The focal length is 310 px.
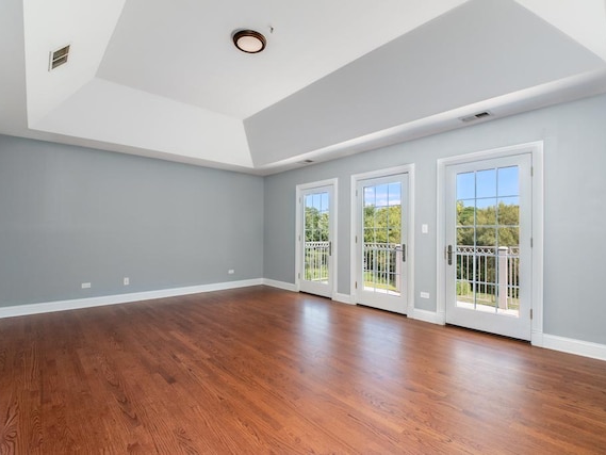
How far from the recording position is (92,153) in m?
4.97

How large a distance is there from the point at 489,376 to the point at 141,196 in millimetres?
5548

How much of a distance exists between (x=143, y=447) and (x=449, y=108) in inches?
152

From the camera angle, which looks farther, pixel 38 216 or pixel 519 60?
pixel 38 216

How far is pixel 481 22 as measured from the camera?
2471 millimetres

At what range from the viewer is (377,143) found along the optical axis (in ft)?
15.2

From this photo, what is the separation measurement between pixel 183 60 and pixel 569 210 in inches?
171

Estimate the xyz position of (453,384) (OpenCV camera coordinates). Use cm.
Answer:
(121, 126, 249)

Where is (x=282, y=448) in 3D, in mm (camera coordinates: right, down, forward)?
(-114, 1240, 1745)

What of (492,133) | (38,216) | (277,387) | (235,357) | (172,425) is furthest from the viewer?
(38,216)

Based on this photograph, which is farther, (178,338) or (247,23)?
(178,338)

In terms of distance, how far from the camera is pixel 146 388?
241cm

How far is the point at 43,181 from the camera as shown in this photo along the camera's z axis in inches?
180

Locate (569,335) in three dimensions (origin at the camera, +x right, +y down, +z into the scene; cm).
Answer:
(272, 110, 316)

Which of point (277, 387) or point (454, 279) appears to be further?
point (454, 279)

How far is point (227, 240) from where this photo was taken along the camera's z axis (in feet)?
21.6

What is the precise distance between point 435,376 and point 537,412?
0.70 m

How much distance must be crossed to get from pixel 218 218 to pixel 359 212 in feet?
9.71

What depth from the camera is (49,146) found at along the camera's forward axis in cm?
462

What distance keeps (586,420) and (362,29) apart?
3349 mm

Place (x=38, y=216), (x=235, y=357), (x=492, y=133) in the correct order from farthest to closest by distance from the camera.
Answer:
(x=38, y=216) > (x=492, y=133) > (x=235, y=357)

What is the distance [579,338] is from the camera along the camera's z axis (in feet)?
10.2

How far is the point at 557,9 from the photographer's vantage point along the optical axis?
219 centimetres
